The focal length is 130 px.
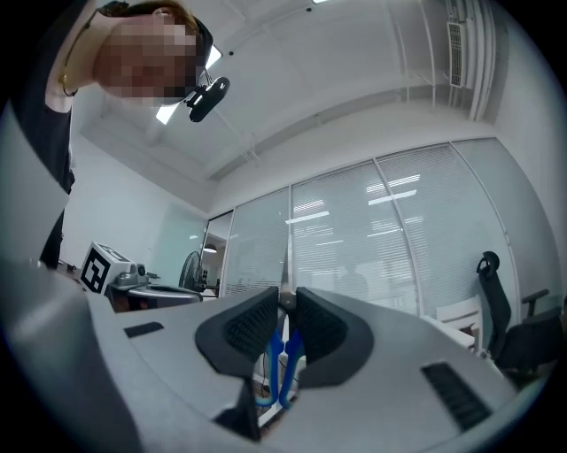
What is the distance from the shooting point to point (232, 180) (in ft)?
8.309

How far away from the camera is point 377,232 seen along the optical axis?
1001mm

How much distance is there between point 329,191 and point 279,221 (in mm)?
650

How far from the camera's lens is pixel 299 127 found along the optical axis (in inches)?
76.28

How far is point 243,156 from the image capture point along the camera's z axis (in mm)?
2260

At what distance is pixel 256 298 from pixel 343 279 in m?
1.123

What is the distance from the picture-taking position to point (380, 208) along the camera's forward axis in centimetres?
105.1

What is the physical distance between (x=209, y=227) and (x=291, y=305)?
281.3cm

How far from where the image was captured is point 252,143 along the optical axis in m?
2.010

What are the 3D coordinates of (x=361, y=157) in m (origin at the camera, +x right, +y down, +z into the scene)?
(0.826, -0.759, 1.292)

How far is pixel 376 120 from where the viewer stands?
1355 mm

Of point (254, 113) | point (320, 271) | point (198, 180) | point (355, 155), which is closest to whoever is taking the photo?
point (320, 271)

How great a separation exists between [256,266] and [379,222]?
132.1cm

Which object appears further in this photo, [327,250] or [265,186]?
[265,186]

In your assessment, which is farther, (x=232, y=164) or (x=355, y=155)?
(x=232, y=164)

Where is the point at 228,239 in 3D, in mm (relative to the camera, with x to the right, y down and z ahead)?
(-897, 223, 1878)

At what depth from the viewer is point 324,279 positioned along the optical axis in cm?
109.0

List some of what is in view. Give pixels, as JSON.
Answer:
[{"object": "scissors", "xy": [283, 358]}]
